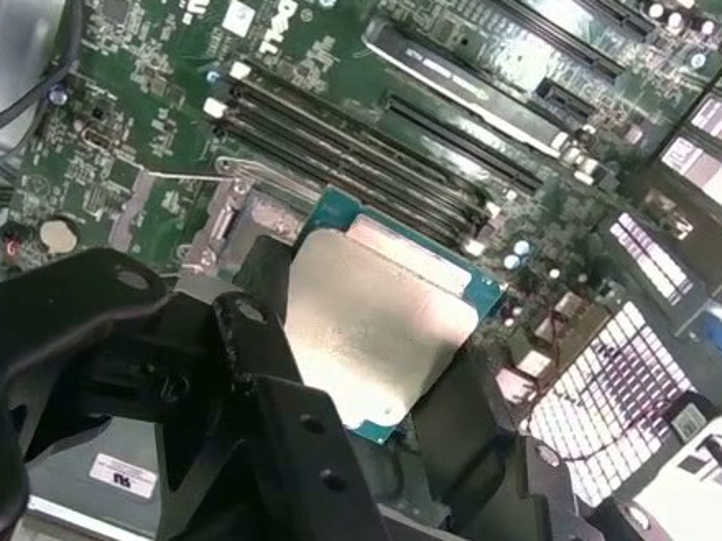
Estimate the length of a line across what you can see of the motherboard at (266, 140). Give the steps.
Actual size ≈ 32.3 cm
Edge pixels: (33, 140), (665, 140)
Apparent size = 665 - 33 = 632 px
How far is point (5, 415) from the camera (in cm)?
6.9
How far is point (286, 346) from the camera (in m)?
0.106
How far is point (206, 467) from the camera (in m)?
0.096
